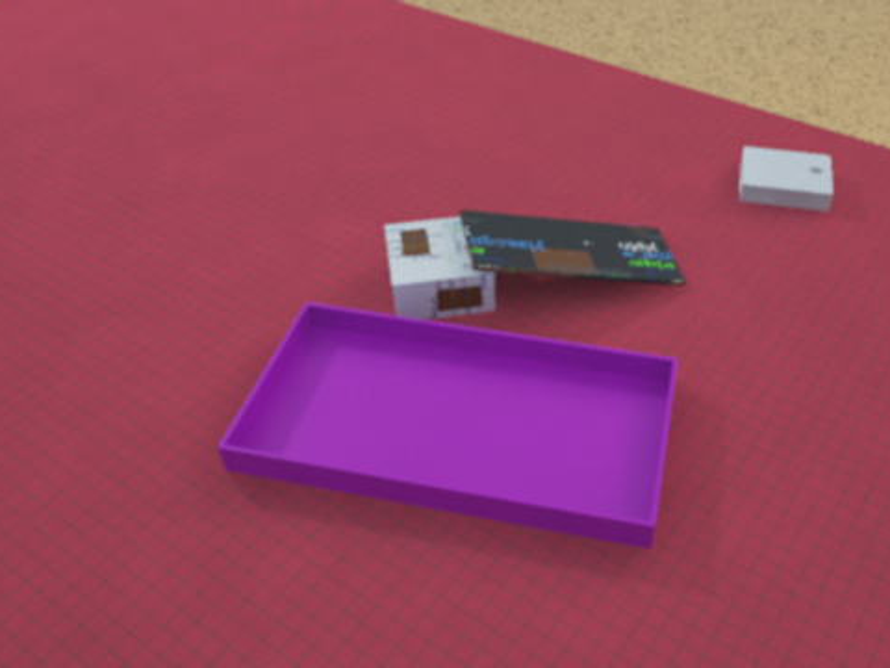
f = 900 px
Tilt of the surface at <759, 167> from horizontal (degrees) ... 0 deg
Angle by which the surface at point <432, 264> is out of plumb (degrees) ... 90 deg
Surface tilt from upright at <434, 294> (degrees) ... 0 deg
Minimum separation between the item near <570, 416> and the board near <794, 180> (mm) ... 236 mm
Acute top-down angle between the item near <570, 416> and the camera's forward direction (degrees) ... 71 deg
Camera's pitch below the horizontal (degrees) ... 43 deg
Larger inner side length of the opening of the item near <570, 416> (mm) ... 264 mm
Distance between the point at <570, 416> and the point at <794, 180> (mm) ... 331 mm
